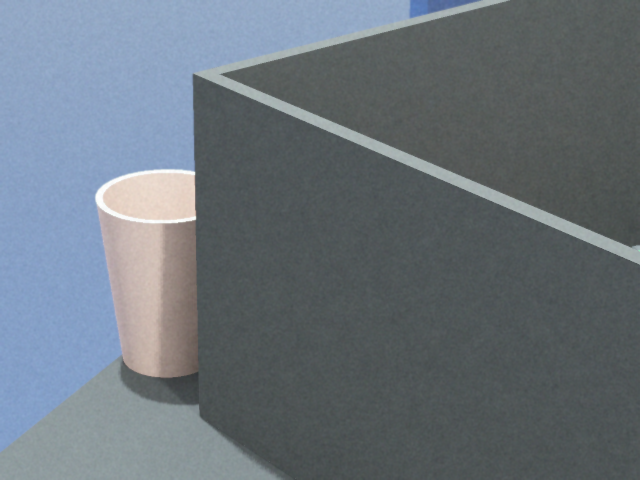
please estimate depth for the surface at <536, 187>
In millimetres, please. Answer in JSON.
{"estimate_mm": 916}
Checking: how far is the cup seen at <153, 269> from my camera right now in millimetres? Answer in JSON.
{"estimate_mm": 823}
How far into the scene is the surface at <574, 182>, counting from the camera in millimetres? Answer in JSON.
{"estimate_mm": 936}
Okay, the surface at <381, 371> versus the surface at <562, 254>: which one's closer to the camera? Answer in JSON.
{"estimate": "surface at <562, 254>"}
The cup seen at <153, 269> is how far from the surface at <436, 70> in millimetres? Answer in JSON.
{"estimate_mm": 166}
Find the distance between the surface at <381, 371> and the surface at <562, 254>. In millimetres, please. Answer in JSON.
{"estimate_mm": 124}
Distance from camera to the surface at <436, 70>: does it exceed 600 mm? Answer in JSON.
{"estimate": true}
